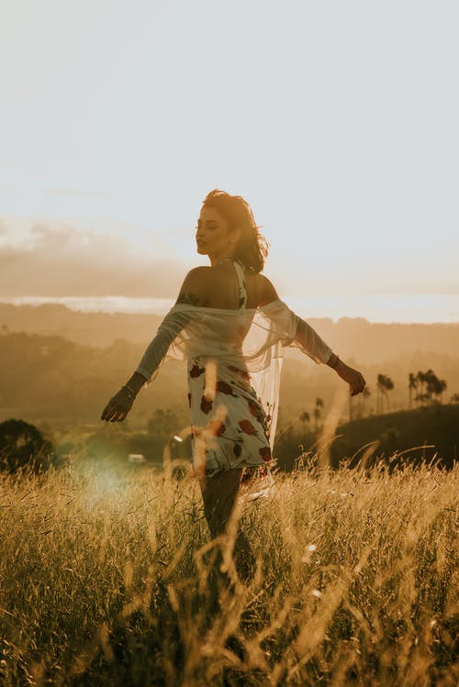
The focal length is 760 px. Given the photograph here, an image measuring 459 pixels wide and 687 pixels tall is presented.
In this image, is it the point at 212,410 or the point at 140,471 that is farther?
the point at 140,471

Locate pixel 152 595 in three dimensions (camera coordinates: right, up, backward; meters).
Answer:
(-0.42, -1.39, -4.18)

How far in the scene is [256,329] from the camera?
4.95 meters

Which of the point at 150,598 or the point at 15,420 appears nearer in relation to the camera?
the point at 150,598

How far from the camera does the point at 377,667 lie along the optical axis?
3.49 meters

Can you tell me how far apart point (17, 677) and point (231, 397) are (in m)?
1.85

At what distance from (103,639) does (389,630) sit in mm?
1390

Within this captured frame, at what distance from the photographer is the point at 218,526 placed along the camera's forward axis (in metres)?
4.36

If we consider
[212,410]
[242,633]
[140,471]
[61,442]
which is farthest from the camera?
[61,442]

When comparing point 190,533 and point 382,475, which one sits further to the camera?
point 382,475

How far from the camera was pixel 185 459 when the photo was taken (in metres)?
4.79

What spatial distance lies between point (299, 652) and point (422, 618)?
0.81 metres

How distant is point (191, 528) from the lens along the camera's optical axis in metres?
4.83

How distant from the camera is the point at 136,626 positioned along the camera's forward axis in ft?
12.7

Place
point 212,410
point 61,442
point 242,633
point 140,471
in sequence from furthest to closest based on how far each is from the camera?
point 61,442 > point 140,471 > point 212,410 > point 242,633

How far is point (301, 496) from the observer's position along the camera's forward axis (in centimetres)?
588

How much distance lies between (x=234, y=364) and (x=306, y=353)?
0.89 m

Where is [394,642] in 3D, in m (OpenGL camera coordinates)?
(0.81, -1.48, -3.76)

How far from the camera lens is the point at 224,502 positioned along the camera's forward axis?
14.4 ft

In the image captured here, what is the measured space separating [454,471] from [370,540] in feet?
9.46

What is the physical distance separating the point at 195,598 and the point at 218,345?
56.8 inches

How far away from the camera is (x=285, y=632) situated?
3.59m

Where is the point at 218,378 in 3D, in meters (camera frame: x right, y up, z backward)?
(-0.07, -0.21, -4.52)
